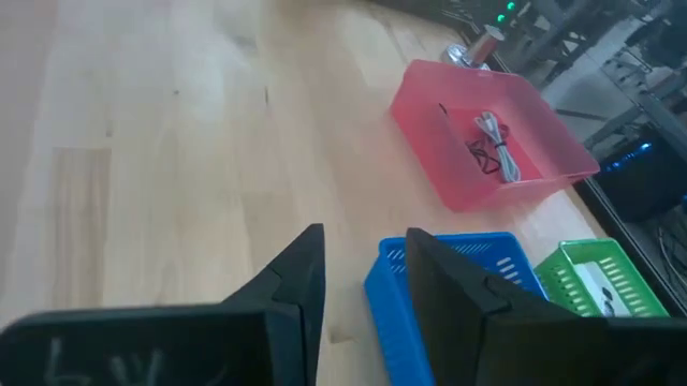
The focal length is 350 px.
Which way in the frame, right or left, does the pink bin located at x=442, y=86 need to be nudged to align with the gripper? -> left
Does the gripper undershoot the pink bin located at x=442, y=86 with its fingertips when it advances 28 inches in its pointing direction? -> No
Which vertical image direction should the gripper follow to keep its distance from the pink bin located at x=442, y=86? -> down
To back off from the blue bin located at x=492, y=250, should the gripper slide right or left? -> left
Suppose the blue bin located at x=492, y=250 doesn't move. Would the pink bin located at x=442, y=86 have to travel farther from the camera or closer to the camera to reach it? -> closer
